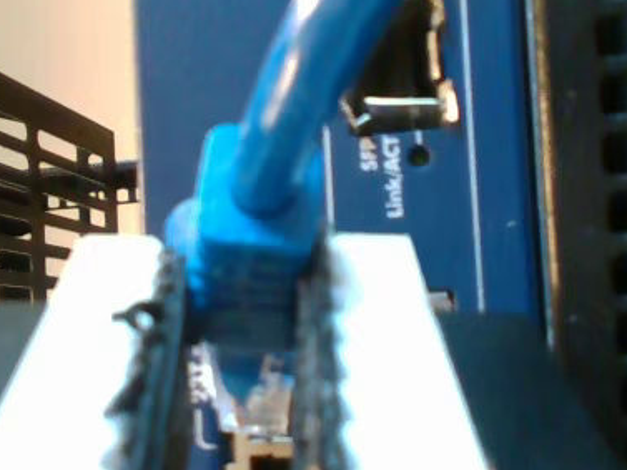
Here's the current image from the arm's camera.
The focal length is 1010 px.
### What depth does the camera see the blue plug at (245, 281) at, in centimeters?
That's 9.4 centimeters.

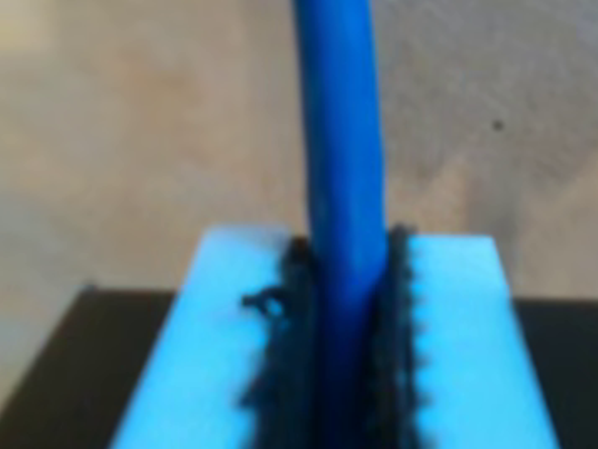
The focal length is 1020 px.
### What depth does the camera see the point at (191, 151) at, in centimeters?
That's 12.2 centimeters.

